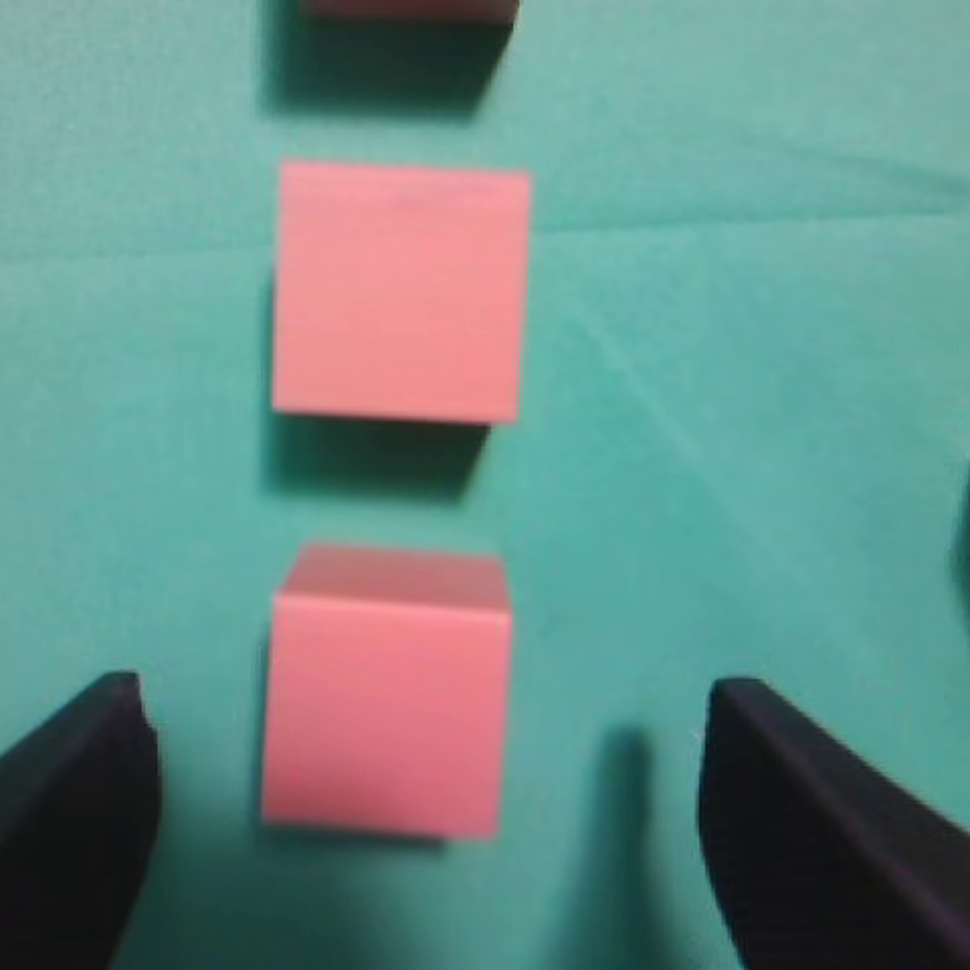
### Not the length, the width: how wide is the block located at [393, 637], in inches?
It measures about 1.2 in.

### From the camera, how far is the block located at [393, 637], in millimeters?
126 mm or so.

